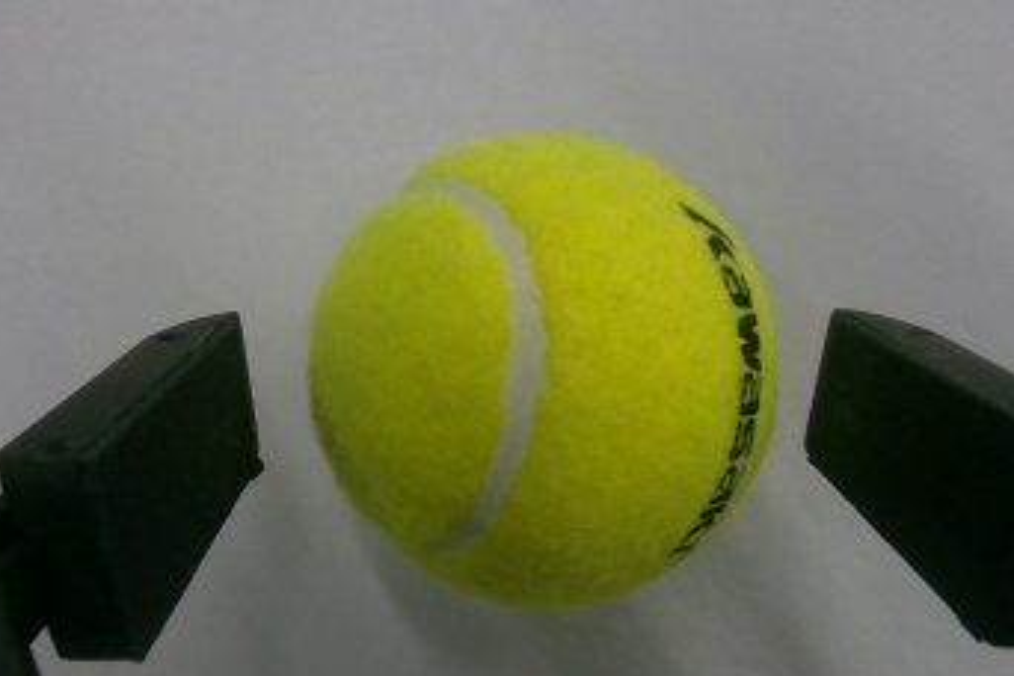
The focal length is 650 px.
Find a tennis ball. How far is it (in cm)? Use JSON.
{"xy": [544, 383], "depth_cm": 6.8}
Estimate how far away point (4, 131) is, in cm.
14.4
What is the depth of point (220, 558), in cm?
12.6
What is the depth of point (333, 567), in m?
0.12
